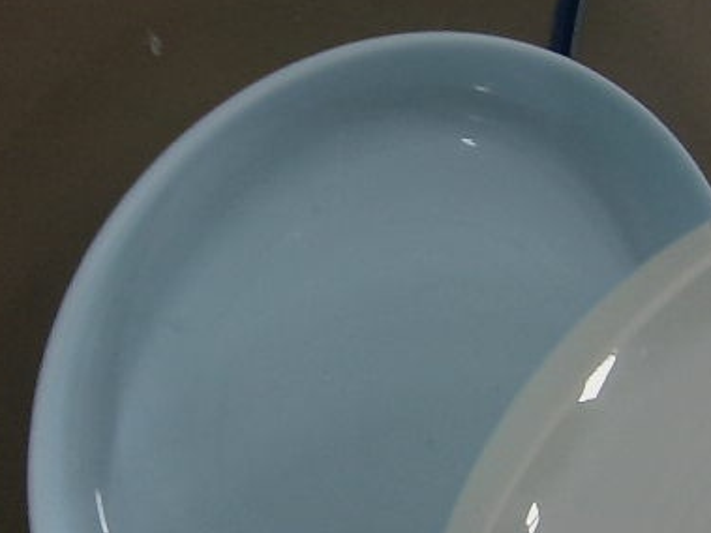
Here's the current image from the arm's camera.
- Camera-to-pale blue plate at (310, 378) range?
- Approx. 8.1 in.
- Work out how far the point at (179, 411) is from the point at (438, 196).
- Approx. 3.1 in.
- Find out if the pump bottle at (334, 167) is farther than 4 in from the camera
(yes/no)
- Pump bottle not found.
